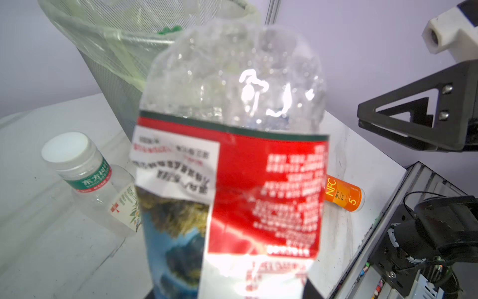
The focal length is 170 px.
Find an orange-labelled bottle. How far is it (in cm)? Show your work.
Pixel: (344, 194)
Edge pixels: (339, 205), (347, 183)
Apparent size = √((347 - 339)² + (205 - 183)²) = 23 px
Real size ≈ 5.1 cm
Distance = focal length · real size / apparent size = 170 · 5.1 / 23 = 37.7 cm
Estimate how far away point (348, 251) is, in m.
0.344
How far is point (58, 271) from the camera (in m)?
0.262
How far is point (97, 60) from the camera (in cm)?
17.6
